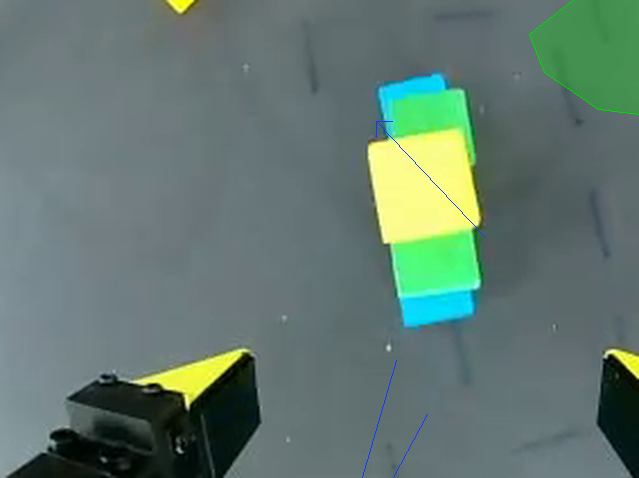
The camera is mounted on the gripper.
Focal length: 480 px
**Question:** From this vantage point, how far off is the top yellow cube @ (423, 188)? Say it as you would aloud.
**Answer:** fourteen centimetres

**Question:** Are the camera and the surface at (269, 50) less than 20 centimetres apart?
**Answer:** no

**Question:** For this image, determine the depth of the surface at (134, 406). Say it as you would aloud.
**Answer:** eight centimetres

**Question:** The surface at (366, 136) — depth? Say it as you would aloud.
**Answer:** twenty-four centimetres

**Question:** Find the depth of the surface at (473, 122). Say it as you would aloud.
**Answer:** twenty-two centimetres

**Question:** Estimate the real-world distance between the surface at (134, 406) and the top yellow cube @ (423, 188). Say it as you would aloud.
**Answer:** ten centimetres

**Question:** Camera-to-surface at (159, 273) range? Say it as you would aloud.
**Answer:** twenty-six centimetres

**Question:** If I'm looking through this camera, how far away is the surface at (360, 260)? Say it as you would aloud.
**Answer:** twenty-three centimetres

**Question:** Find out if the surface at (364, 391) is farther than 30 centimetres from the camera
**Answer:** no

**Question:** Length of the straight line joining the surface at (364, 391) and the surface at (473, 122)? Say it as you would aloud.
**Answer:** fifteen centimetres

